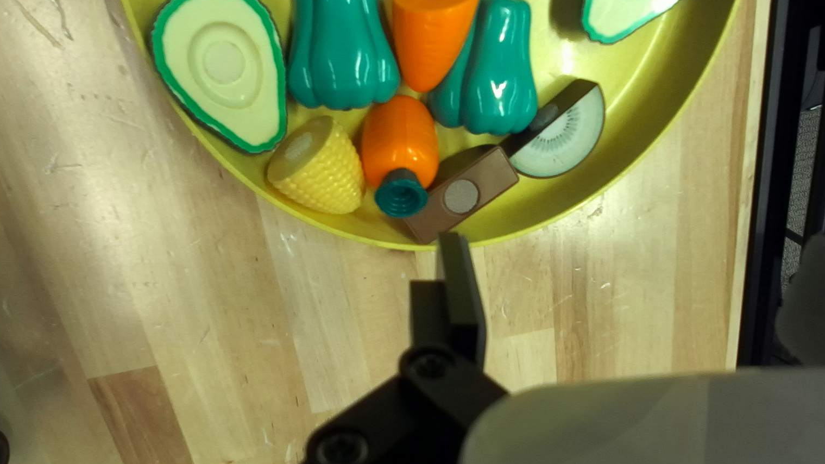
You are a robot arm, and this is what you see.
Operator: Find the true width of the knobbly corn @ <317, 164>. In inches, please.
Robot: 1.7 inches.
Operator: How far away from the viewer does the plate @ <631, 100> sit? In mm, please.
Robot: 272 millimeters.
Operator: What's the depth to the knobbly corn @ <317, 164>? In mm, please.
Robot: 230 millimeters.
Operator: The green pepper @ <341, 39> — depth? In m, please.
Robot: 0.225 meters.
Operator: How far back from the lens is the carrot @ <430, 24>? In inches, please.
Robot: 8.7 inches.
